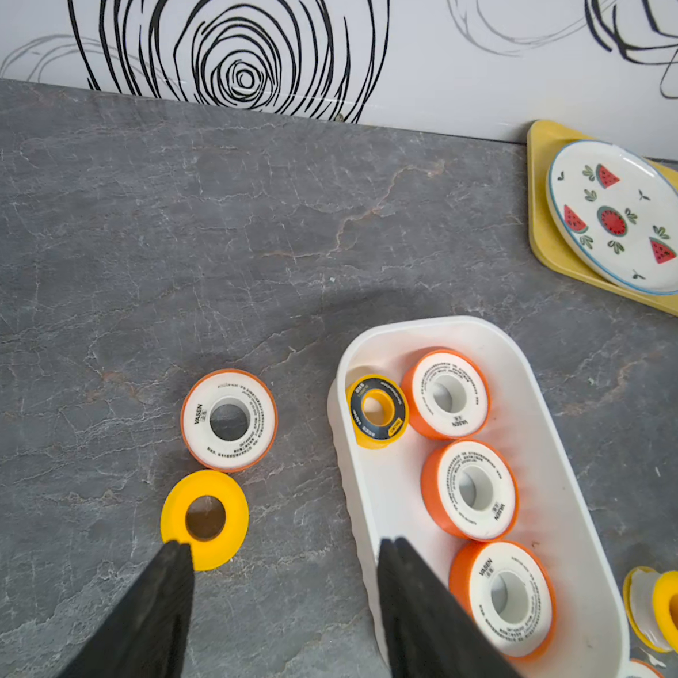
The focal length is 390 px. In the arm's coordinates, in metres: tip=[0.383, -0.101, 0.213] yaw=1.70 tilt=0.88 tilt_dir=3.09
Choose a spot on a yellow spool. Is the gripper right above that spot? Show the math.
Yellow spool: pixel (209, 482)
Going straight down, the gripper lands at: (228, 527)
Offset right in the picture ~ -0.015 m
Offset up in the picture ~ 0.026 m
Picture right, in the arm's axes = (cos(yaw), sin(yaw)) = (cos(1.70), sin(1.70)) = (-0.129, 0.992)
Picture up, in the arm's axes = (-sin(yaw), cos(yaw)) = (-0.992, -0.129)
Move = offset right * picture right + offset up * picture up = -0.015 * (-0.129, 0.992) + 0.026 * (-0.992, -0.129) = (-0.024, -0.018) m
New position = tip + move = (0.383, -0.101) + (-0.024, -0.018) = (0.359, -0.119) m
Length of the move = sqrt((-0.024)**2 + (-0.018)**2) = 0.030 m
Lined up (within 0.02 m)? 0.030 >= 0.02, so no
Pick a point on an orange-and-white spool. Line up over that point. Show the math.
Orange-and-white spool: pixel (443, 374)
Going straight down, the gripper lands at: (228, 527)
Offset right in the picture ~ 0.178 m
Offset up in the picture ~ 0.109 m
Picture right, in the arm's axes = (cos(yaw), sin(yaw)) = (cos(1.70), sin(1.70)) = (-0.129, 0.992)
Picture up, in the arm's axes = (-sin(yaw), cos(yaw)) = (-0.992, -0.129)
Move = offset right * picture right + offset up * picture up = 0.178 * (-0.129, 0.992) + 0.109 * (-0.992, -0.129) = (-0.131, 0.163) m
New position = tip + move = (0.383, -0.101) + (-0.131, 0.163) = (0.252, 0.062) m
Length of the move = sqrt((-0.131)**2 + 0.163**2) = 0.209 m
Already lined up (within 0.02 m)? 0.209 >= 0.02, so no
